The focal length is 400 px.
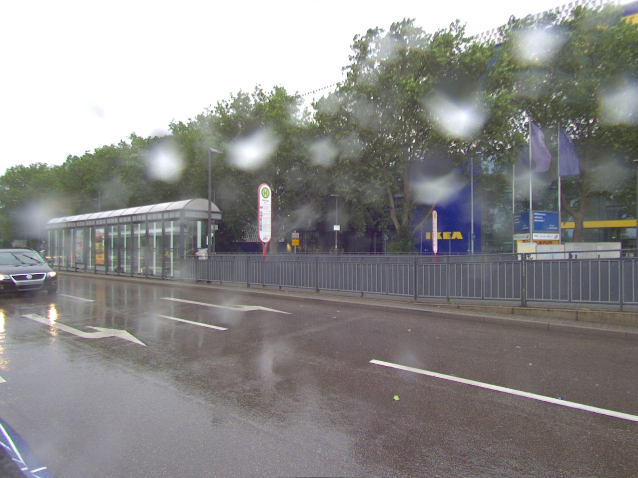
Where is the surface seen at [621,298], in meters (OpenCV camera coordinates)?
(4.75, 0.92, 6.21)

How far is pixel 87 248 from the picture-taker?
2106cm

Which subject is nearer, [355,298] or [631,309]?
[631,309]

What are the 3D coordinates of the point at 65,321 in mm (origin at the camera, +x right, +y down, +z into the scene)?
(-5092, 1615, 8017)

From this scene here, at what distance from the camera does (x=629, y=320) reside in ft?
19.8

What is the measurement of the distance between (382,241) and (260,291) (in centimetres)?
5666

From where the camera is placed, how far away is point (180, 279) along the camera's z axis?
54.9 ft

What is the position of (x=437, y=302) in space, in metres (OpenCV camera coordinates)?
(2.46, 1.28, 8.24)

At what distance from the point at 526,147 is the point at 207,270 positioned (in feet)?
94.9

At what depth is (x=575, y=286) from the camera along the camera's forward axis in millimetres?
6680

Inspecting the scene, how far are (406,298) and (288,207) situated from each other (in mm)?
35175

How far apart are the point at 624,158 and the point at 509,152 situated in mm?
10619

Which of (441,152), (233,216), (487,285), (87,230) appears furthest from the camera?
(233,216)

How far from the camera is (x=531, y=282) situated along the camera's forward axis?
705 cm

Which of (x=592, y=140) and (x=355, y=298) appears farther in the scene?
(x=592, y=140)

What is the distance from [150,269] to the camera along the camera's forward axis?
16.9 meters

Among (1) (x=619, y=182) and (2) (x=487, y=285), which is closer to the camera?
(2) (x=487, y=285)

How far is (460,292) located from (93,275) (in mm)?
19026

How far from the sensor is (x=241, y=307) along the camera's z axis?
490 inches

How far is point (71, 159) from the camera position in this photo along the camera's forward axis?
61816 millimetres

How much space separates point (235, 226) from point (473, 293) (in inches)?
1762

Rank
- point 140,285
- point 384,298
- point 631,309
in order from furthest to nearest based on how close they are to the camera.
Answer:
point 140,285
point 384,298
point 631,309

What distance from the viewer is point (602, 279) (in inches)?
251
